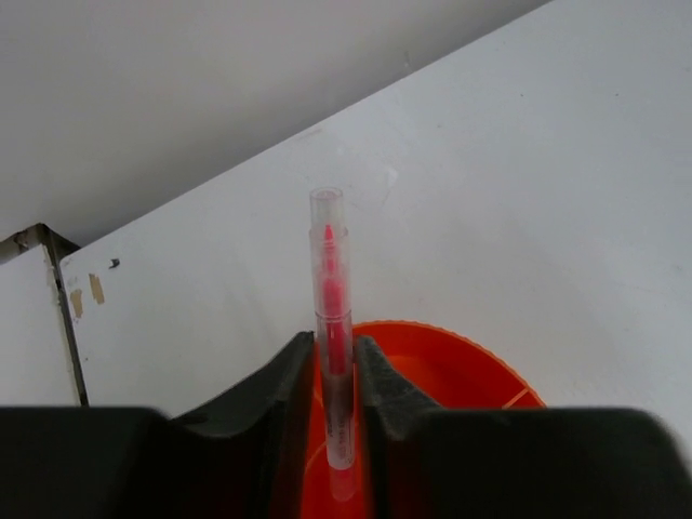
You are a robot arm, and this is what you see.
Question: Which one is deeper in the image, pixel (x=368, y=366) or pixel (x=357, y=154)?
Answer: pixel (x=357, y=154)

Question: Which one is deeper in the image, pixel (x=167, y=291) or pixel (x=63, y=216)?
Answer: pixel (x=63, y=216)

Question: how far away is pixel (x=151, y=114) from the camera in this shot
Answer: 0.342 meters

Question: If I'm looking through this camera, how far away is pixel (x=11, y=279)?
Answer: 0.343 meters

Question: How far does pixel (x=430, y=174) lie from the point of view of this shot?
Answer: 0.313 meters

